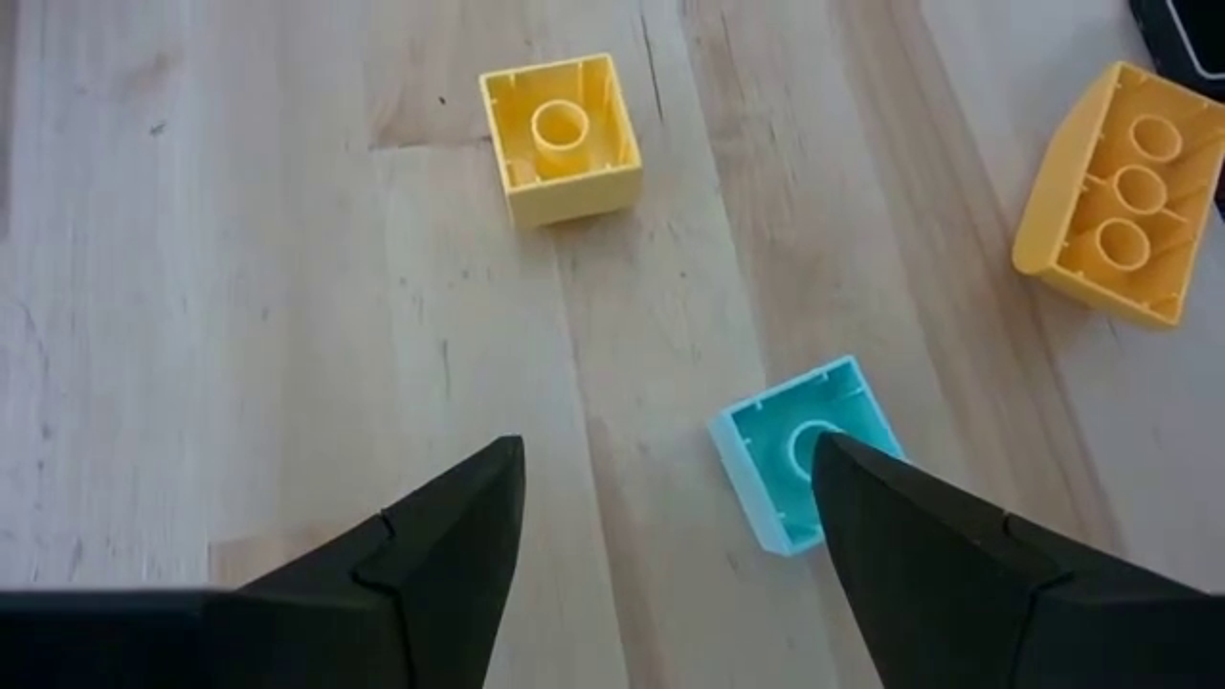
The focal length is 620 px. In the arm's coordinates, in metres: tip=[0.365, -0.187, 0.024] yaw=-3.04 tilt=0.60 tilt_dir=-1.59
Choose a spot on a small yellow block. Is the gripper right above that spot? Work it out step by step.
Small yellow block: at (556, 104)
Spot straight below the gripper: (648, 471)
Gap right in the image ~ -0.023 m
Gap up in the image ~ 0.082 m
Image right, in the arm's axes = (cos(yaw), sin(yaw)) = (cos(-3.04), sin(-3.04)) = (-0.995, -0.101)
Image up, in the arm's axes = (-sin(yaw), cos(yaw)) = (0.101, -0.995)
Move = gap right * image right + gap up * image up = -0.023 * (-0.995, -0.101) + 0.082 * (0.101, -0.995) = (0.031, -0.079) m
New position = tip + move = (0.365, -0.187) + (0.031, -0.079) = (0.396, -0.266) m
Length of the move = sqrt(0.031**2 + (-0.079)**2) = 0.085 m
Lined up (within 0.02 m)? 0.085 >= 0.02, so no
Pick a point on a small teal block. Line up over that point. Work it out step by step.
Small teal block: at (768, 429)
Spot straight below the gripper: (648, 471)
Gap right in the image ~ 0.023 m
Gap up in the image ~ 0.008 m
Image right, in the arm's axes = (cos(yaw), sin(yaw)) = (cos(-3.04), sin(-3.04)) = (-0.995, -0.101)
Image up, in the arm's axes = (-sin(yaw), cos(yaw)) = (0.101, -0.995)
Move = gap right * image right + gap up * image up = 0.023 * (-0.995, -0.101) + 0.008 * (0.101, -0.995) = (-0.022, -0.010) m
New position = tip + move = (0.365, -0.187) + (-0.022, -0.010) = (0.343, -0.197) m
Length of the move = sqrt((-0.022)**2 + (-0.010)**2) = 0.024 m
Lined up already (within 0.02 m)? 0.024 >= 0.02, so no
